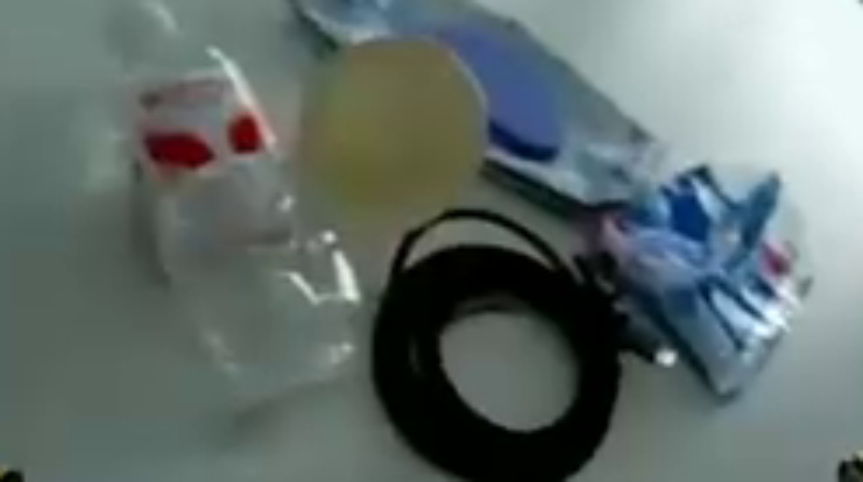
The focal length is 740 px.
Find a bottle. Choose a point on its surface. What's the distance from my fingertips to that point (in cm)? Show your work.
Where the fingertips would meet: at (396, 448), depth ≈ 12.4 cm
Bottle: at (263, 281), depth ≈ 26.0 cm
Ahead = object depth − fingertip depth = 26.0 − 12.4 = 13.6 cm
Right of the fingertips ≈ -5.0 cm
Down from the fingertips ≈ -0.8 cm
Total distance = √(ahead² + right² + down²) = √(13.6² + (-5.0)² + (-0.8)²) = 14.5 cm
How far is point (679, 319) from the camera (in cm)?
32.0
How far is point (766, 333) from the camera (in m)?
0.350
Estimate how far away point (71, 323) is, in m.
0.237
